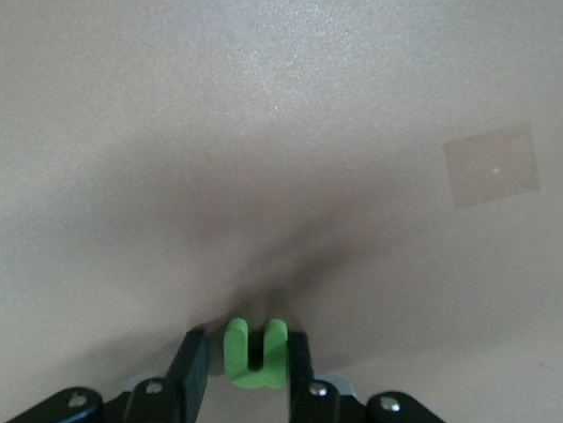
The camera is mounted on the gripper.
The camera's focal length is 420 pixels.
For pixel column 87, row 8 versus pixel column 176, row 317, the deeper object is pixel column 176, row 317.
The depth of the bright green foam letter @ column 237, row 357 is 14.8 centimetres.
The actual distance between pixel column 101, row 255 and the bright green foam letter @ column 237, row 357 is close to 6.2 centimetres.
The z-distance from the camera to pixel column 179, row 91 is 14.0 centimetres.
